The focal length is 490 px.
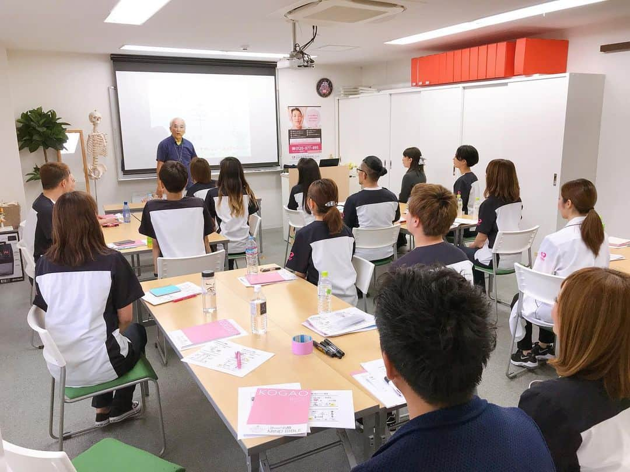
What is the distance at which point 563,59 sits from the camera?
589 cm

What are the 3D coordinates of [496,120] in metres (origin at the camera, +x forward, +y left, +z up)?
(6.27, -2.32, 1.48)

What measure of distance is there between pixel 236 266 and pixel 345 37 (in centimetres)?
301

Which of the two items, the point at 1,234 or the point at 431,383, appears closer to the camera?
the point at 431,383

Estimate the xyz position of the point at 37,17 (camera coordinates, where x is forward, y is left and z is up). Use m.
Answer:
(4.48, 2.54, 2.00)

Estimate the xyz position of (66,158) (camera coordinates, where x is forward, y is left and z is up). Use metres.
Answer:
(6.70, 3.41, 1.06)

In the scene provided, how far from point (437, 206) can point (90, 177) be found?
19.3 feet

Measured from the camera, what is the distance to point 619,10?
488 centimetres

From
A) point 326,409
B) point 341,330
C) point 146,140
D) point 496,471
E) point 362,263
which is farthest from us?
point 146,140

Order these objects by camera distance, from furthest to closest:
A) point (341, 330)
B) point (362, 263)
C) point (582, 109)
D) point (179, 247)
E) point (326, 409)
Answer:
point (582, 109) → point (179, 247) → point (362, 263) → point (341, 330) → point (326, 409)

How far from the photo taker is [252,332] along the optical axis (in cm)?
231

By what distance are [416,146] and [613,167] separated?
273 centimetres

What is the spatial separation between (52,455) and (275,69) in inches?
298

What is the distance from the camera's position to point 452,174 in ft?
22.7

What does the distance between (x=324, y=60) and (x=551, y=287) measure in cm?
609

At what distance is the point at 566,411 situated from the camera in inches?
55.0

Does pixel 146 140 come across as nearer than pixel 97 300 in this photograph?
No

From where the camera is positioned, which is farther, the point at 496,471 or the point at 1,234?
the point at 1,234

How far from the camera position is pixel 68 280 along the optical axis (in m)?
2.32

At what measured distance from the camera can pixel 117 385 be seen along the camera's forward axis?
238 cm

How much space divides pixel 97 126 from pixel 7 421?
5.03 m

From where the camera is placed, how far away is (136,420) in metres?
2.89

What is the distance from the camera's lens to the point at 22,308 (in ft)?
15.6
